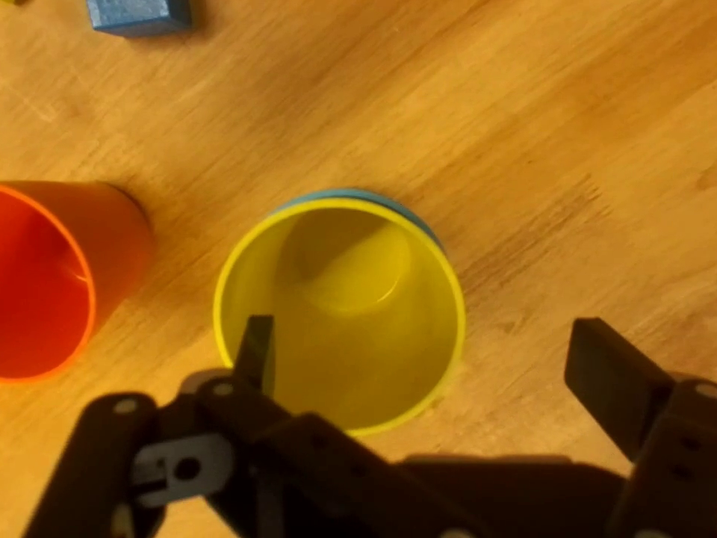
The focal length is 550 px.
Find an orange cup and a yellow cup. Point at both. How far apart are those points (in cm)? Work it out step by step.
Orange cup: pixel (24, 255), depth ≈ 26.8 cm
Yellow cup: pixel (339, 267), depth ≈ 27.0 cm
Difference across the image ≈ 15.4 cm
Depth difference = 27.0 − 26.8 = 0.2 cm
Total distance = √(difference across the image² + depth difference²) = √(15.4² + 0.2²) = 15.4 cm
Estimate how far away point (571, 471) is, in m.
0.09
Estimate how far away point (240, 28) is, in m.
0.25
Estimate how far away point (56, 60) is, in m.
0.26
